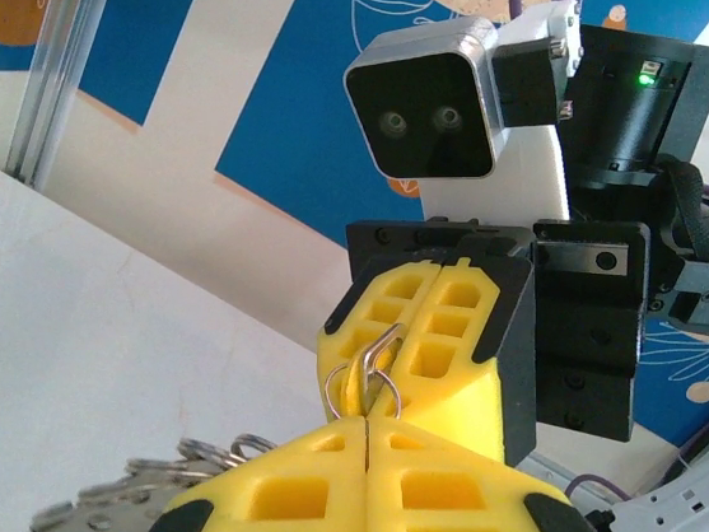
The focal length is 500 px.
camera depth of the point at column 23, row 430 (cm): 39
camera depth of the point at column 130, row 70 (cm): 64
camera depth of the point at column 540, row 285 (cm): 17
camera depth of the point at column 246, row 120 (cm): 64
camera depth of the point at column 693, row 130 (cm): 21
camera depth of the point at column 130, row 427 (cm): 44
